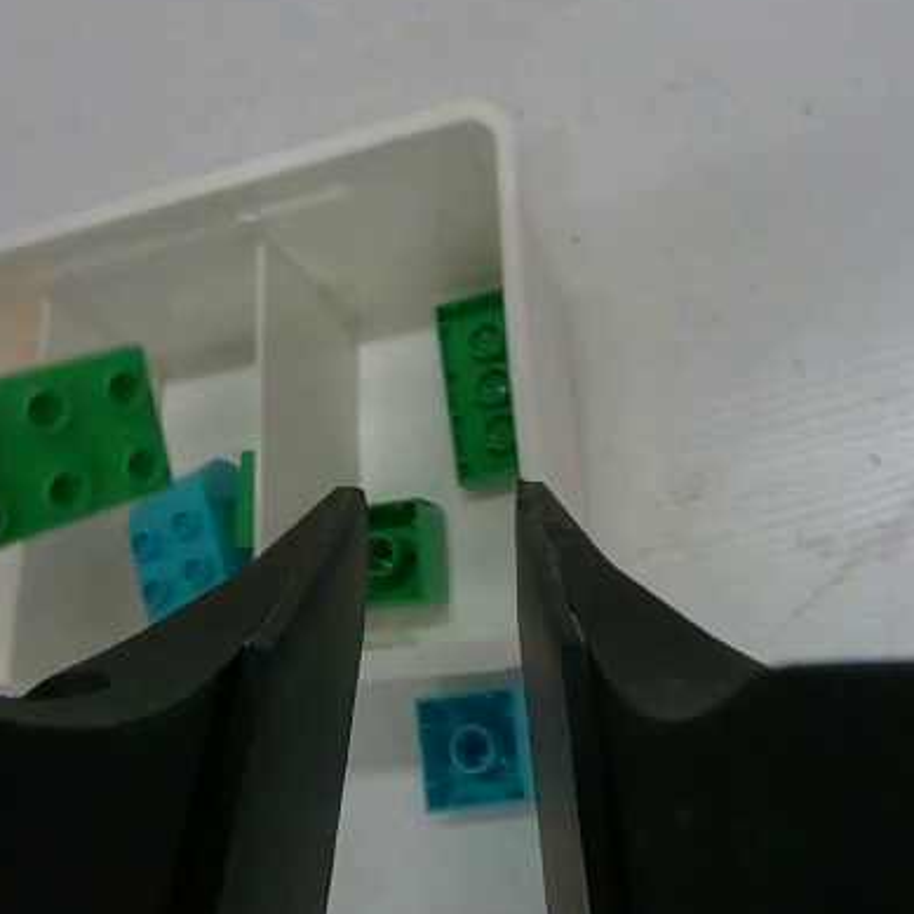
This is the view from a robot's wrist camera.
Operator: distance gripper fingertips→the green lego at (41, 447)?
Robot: 74 millimeters.
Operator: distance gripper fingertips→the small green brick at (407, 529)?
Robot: 145 millimeters.
